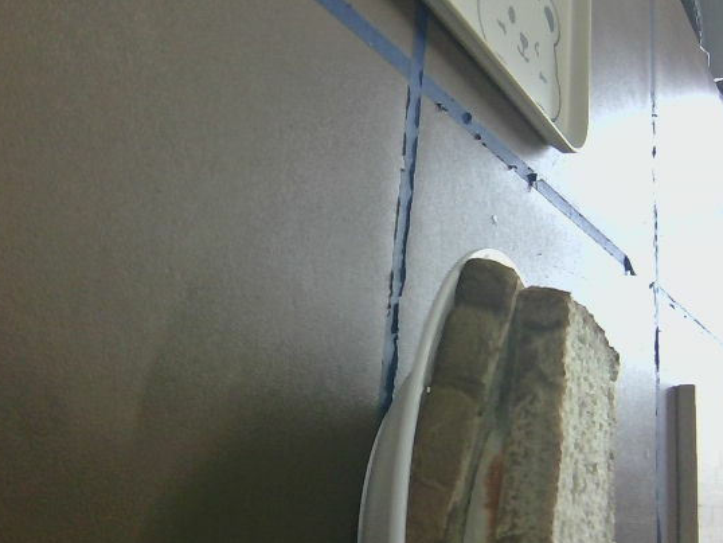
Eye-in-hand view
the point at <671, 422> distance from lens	580 mm
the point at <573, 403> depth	204 mm
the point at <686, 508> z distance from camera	583 mm
